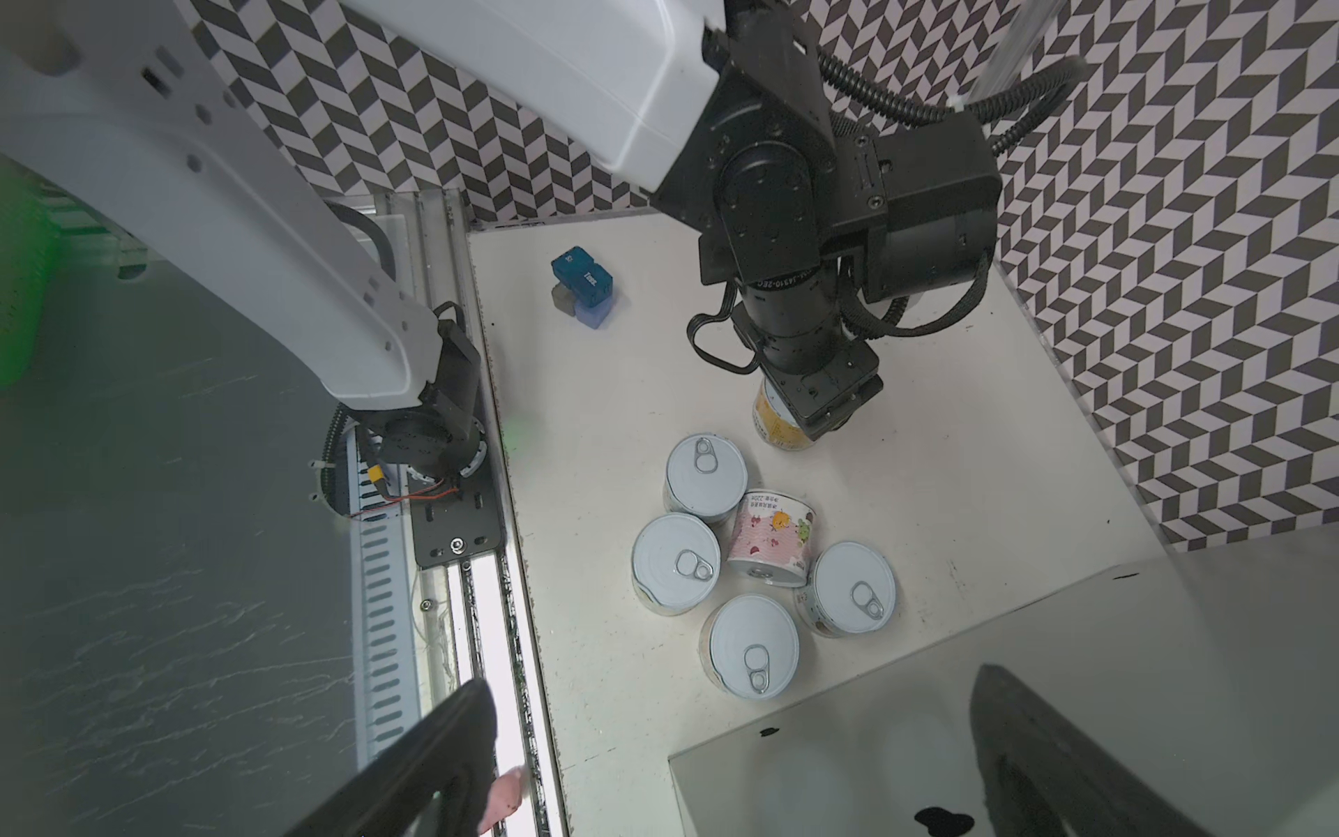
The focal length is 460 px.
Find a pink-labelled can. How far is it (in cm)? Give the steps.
Position in the image: (769, 553)
Edges: (734, 528), (811, 547)
Size in pixels = sqrt((811 - 734)^2 + (547 - 528)^2) = 79 px
Real size: about 6.9 cm
Distance = focal length * real size / size in pixels = 460 * 6.9 / 79 = 40.2 cm
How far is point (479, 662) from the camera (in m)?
0.384
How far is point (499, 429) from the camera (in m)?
0.466
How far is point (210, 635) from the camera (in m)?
0.359
